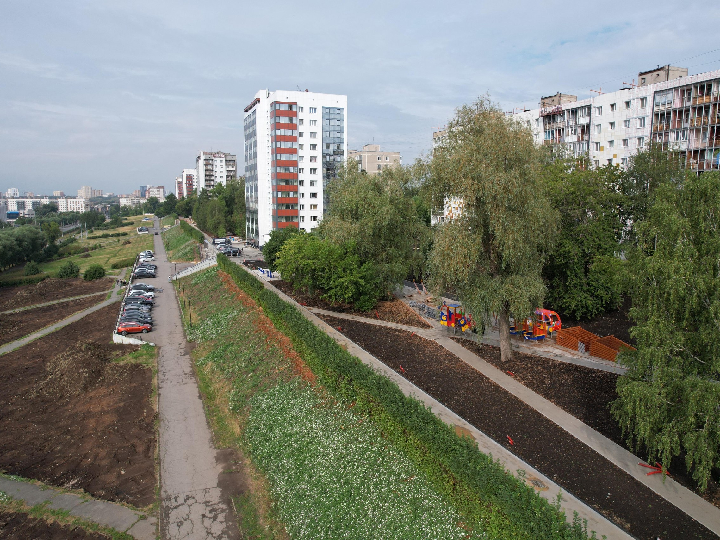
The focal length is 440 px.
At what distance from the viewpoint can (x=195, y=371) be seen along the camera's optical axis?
27983mm

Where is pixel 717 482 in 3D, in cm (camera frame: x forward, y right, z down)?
(1145, 936, 557)

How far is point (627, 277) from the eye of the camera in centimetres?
1195

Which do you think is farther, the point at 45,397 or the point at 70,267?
the point at 70,267

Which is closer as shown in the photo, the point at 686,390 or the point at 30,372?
the point at 686,390

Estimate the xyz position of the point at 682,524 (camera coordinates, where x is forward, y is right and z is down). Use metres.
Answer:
(9.88, 7.27, 5.74)

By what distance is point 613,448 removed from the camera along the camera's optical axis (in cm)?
1310

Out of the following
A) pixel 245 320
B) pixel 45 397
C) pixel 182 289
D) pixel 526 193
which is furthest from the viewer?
pixel 182 289

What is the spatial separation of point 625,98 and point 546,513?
178 feet

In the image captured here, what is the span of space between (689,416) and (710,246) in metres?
4.08

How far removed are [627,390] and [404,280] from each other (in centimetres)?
2544

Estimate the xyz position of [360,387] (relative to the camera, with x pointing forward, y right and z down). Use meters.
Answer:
(16.47, 0.00, 4.43)

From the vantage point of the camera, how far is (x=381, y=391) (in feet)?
50.3

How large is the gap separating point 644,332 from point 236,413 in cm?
1786

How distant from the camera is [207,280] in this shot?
5184cm

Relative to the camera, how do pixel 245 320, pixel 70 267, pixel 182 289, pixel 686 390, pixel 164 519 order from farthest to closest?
pixel 70 267, pixel 182 289, pixel 245 320, pixel 164 519, pixel 686 390

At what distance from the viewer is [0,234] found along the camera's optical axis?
6968cm

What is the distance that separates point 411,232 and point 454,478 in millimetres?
23616

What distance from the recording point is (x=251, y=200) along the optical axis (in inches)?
3113

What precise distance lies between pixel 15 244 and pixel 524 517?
287 feet

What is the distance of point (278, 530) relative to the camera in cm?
1382

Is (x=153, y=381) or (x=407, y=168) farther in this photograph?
(x=407, y=168)

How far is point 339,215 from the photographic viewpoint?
111ft
